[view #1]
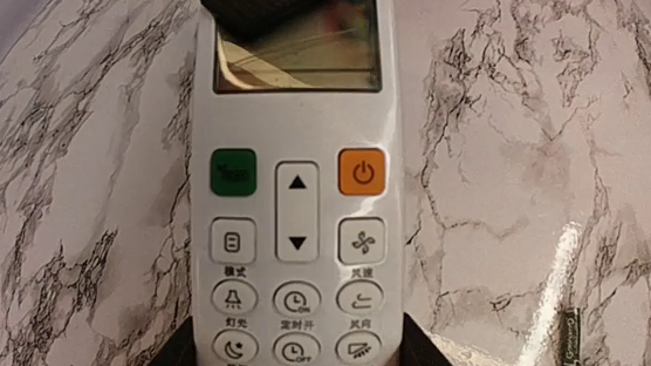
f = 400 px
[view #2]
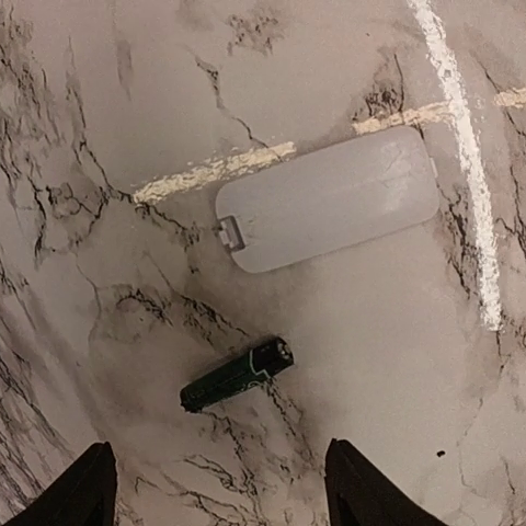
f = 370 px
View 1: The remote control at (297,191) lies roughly 42 mm from the fingertips.
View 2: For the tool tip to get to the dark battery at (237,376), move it 5 mm right, 9 mm up and 28 mm forward.
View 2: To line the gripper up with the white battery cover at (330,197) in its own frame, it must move 66 mm up.
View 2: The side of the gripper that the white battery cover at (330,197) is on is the right.
